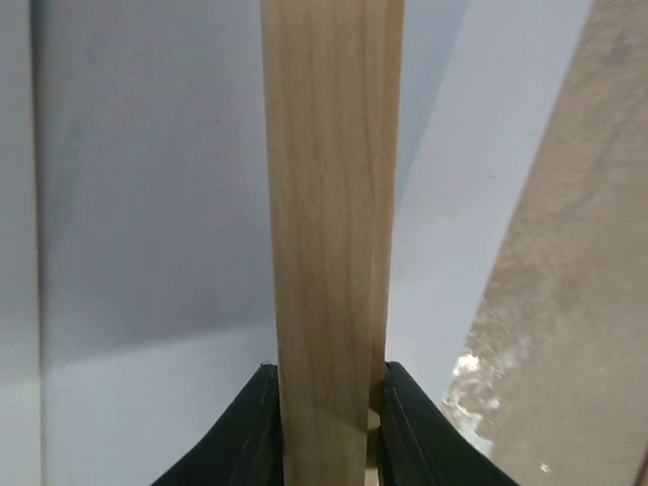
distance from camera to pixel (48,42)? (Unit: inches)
Approximately 3.5 inches.
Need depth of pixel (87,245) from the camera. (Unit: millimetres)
100 millimetres, roughly.
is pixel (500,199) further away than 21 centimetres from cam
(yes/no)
No
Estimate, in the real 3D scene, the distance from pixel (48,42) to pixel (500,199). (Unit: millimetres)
About 127 millimetres, straight-line.
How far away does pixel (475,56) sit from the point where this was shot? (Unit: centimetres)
Somewhere near 11.3 centimetres.
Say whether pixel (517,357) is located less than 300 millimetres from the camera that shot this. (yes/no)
Yes
